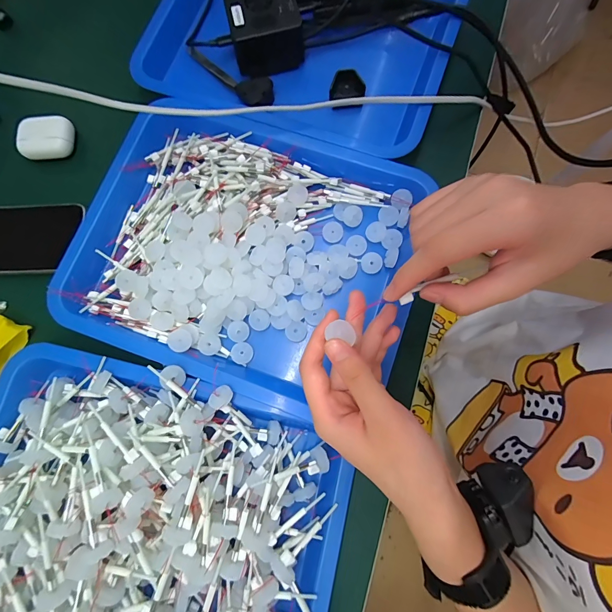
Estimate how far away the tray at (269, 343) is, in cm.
33.3
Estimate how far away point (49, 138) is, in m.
0.367
